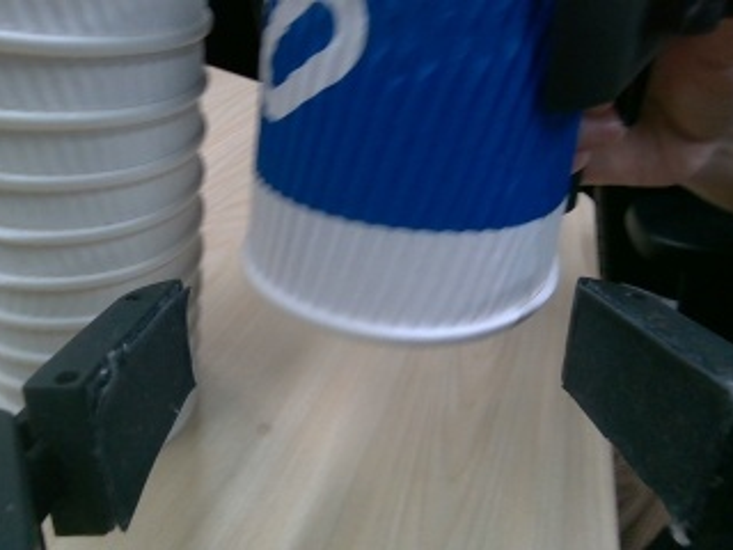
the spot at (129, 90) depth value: 105 mm.
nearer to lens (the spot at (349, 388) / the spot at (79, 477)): The spot at (79, 477).
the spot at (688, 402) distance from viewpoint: 71 mm.
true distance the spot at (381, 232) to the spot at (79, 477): 60 mm.
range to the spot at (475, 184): 87 mm.
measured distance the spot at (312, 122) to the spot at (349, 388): 171 mm.
